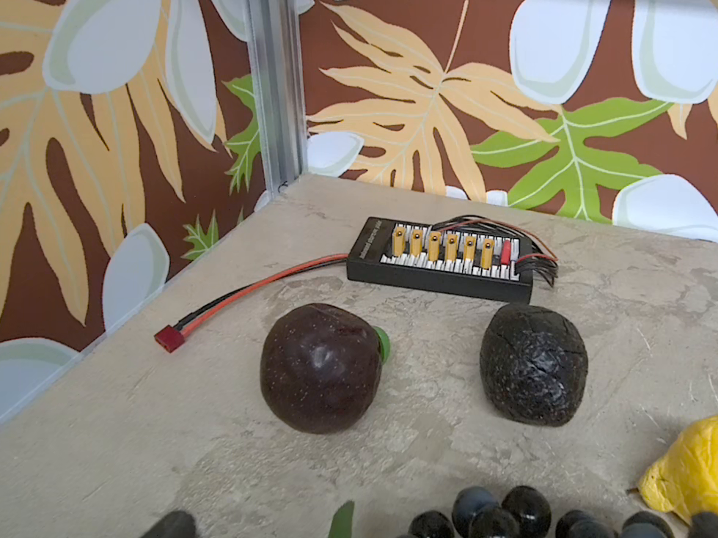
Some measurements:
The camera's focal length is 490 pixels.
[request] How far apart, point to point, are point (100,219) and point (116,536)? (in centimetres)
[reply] It comes to 22.1 cm.
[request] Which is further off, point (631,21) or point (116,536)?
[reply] My answer is point (631,21).
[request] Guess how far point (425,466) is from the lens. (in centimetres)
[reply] 24.8 cm from the camera.
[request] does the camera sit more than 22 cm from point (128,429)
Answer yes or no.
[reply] yes
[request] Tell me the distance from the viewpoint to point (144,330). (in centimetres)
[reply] Roughly 34.5 cm.
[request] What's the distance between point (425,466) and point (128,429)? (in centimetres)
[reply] They're about 15.6 cm apart.
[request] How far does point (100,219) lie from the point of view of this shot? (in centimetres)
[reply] It's about 38.6 cm away.
